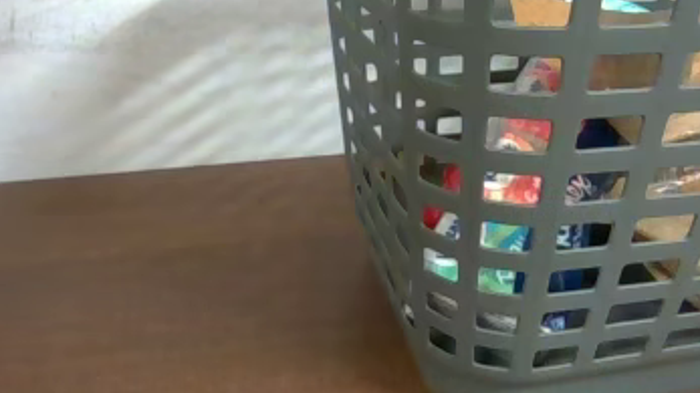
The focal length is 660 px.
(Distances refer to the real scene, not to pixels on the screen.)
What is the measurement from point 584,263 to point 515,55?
97 mm

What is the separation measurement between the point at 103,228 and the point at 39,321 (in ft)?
0.389

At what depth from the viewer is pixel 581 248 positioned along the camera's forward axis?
264 mm

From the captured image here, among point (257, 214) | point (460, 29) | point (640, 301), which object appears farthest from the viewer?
point (257, 214)

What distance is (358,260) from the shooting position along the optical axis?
0.468 m

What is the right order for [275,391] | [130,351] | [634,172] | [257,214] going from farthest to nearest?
[257,214] → [130,351] → [275,391] → [634,172]

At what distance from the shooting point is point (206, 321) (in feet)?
1.335

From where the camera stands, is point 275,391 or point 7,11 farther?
point 7,11

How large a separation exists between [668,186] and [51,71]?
1.628 ft

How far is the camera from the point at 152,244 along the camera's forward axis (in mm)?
492

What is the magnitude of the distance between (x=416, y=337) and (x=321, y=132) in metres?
0.340

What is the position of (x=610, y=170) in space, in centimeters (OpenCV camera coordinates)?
(9.7, -1.0, 24.3)

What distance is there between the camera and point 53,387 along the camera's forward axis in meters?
0.356

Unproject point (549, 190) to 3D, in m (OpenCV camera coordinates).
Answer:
(0.075, -0.002, 0.245)

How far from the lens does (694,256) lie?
27.7cm

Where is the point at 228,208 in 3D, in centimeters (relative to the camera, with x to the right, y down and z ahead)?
(-10.0, 1.0, 54.5)

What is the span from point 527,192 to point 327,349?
0.545 feet

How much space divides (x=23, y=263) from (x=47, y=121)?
0.161 m

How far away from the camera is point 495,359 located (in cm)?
30.9

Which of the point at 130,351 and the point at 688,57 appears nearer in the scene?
the point at 688,57

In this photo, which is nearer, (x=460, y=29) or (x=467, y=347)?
(x=460, y=29)

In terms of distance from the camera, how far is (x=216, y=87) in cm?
59.7

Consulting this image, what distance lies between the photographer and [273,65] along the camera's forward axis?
597 millimetres
